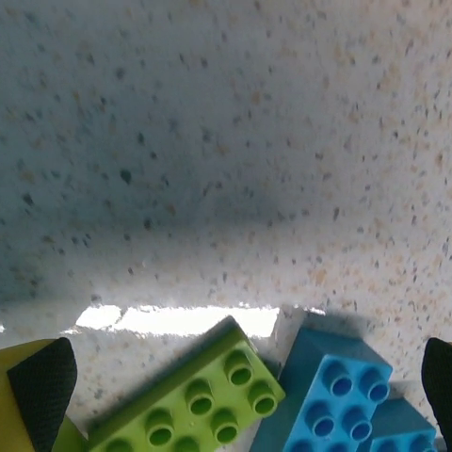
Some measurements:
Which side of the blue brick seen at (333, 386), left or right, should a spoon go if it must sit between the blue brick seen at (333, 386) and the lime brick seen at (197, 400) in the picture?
left

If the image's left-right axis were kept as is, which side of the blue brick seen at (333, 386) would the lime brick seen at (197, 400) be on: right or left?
left

